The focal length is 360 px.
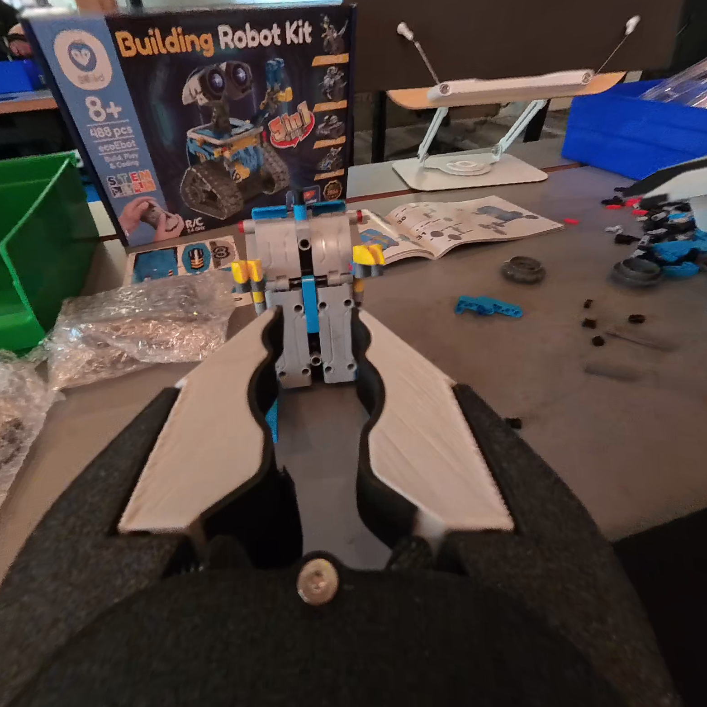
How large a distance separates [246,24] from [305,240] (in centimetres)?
31.7

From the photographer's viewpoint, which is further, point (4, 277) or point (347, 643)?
point (4, 277)

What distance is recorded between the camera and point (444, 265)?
0.407 m

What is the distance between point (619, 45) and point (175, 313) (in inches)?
25.20

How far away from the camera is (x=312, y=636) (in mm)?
47

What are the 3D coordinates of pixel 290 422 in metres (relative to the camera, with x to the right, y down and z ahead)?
(-0.045, 0.047, 0.250)

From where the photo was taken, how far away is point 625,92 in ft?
2.196

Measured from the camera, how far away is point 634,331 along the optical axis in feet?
1.060

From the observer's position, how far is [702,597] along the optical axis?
16.5 cm

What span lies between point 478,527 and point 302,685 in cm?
3.6

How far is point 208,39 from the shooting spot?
34.8cm

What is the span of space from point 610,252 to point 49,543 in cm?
51.3

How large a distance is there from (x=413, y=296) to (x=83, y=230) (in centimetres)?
39.0

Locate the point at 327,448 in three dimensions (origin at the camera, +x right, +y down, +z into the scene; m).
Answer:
(-0.018, 0.061, 0.235)

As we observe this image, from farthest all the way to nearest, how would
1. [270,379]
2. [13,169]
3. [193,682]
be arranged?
[13,169], [270,379], [193,682]

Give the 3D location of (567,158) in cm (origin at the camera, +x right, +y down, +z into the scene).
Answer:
(38.3, -35.6, 68.8)

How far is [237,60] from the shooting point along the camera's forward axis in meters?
0.372

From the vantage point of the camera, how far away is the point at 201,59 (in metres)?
0.356

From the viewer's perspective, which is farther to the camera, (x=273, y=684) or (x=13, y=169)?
(x=13, y=169)

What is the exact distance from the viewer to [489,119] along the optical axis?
3.771m

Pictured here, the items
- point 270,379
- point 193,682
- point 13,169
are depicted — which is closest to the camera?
point 193,682

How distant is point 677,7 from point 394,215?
446 millimetres
